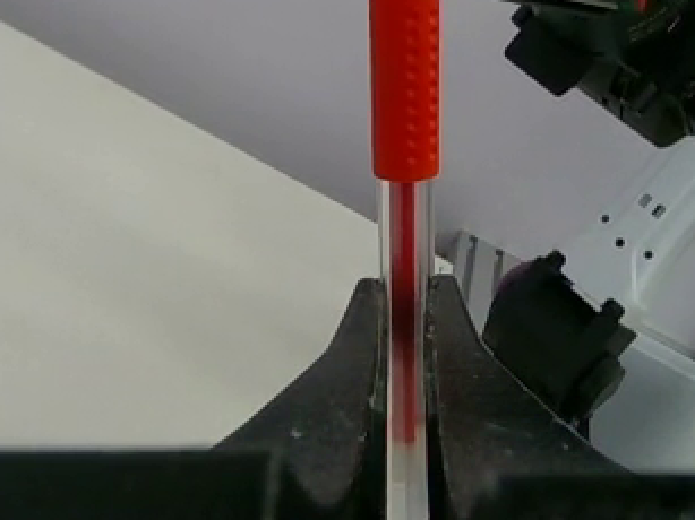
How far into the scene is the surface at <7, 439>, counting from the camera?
47 centimeters
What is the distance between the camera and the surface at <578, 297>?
53 centimeters
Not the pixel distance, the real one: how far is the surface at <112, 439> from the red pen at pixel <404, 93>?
41 centimeters
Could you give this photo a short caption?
A robot gripper's dark jaws hold a red pen upright.
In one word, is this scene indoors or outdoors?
Indoors
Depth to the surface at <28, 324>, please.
53 centimeters
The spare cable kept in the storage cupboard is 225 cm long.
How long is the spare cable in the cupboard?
225 cm
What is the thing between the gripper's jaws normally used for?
Writing or drawing
